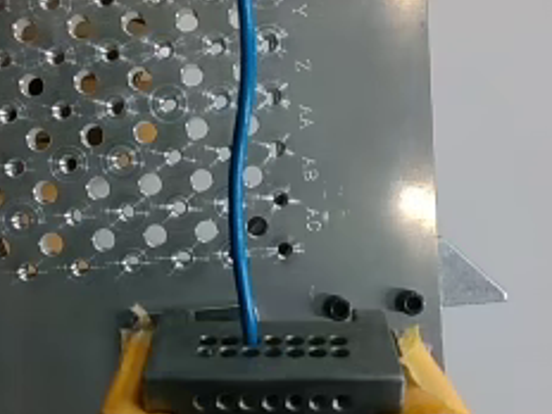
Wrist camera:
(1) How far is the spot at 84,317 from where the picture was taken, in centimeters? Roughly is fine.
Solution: 28cm
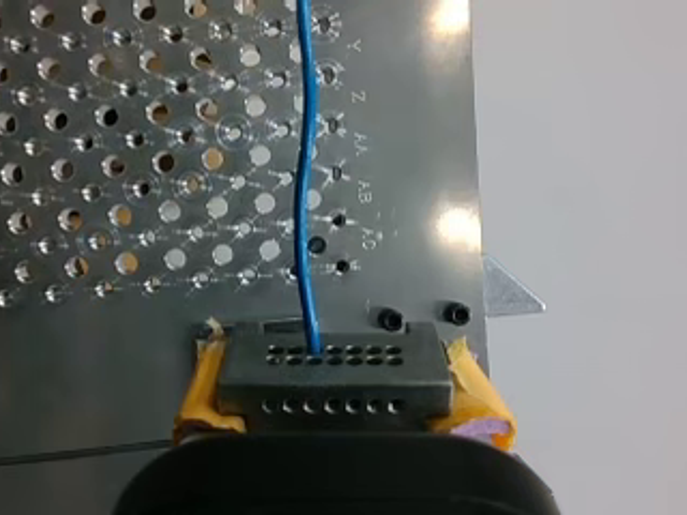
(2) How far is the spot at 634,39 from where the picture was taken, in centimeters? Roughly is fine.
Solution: 30cm
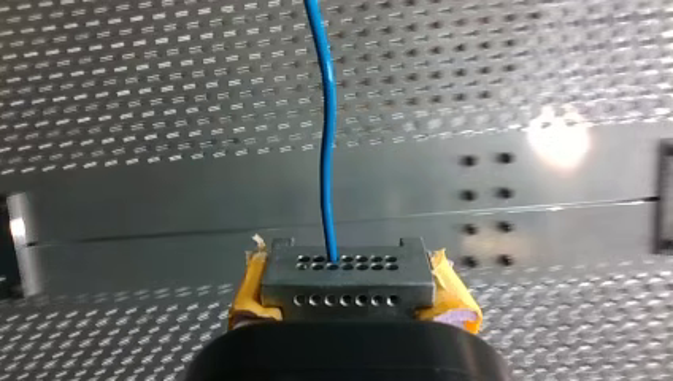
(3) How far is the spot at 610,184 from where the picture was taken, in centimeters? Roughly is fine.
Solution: 41cm
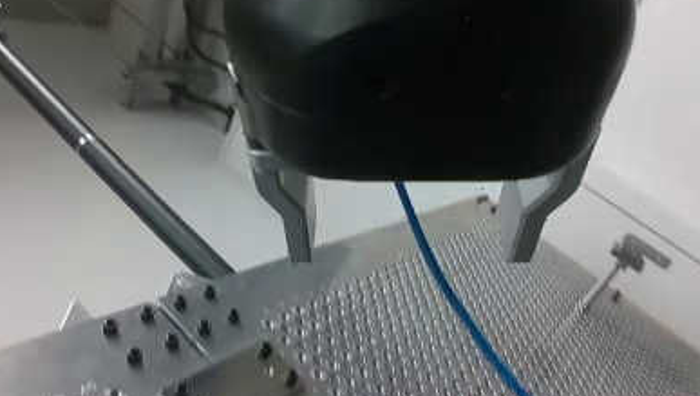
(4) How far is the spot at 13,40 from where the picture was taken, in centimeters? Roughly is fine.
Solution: 222cm
